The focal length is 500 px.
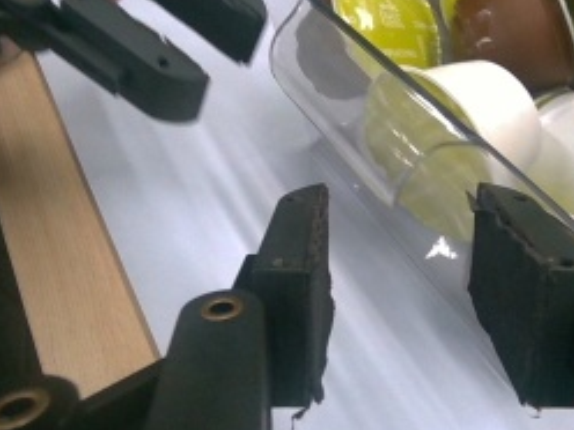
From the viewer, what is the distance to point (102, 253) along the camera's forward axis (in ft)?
0.81

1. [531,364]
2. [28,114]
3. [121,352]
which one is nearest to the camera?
[531,364]

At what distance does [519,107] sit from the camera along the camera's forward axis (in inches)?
5.01

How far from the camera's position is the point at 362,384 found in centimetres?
17.2

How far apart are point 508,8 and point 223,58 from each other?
178mm

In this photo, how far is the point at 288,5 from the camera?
148mm

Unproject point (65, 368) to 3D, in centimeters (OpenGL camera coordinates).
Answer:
(-8.8, -6.2, -21.8)

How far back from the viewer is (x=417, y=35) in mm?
167

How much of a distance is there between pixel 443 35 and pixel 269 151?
0.10m

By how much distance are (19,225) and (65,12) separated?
0.553ft

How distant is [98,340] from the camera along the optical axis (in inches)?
8.67

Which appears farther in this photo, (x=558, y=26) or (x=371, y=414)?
(x=371, y=414)

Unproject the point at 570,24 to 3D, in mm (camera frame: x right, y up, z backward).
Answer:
(84, 57, -137)

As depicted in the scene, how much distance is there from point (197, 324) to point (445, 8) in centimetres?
15.4

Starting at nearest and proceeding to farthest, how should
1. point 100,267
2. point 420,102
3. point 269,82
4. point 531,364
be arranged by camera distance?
point 531,364 → point 420,102 → point 100,267 → point 269,82

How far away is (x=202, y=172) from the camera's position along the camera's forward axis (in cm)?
24.1

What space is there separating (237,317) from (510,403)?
0.13m

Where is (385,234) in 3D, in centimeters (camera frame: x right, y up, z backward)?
(4.1, -0.8, -20.4)

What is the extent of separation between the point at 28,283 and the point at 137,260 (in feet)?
0.21

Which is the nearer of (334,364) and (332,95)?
(332,95)

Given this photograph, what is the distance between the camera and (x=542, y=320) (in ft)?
0.23

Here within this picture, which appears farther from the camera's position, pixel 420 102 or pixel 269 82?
pixel 269 82

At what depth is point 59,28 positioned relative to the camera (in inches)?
5.35
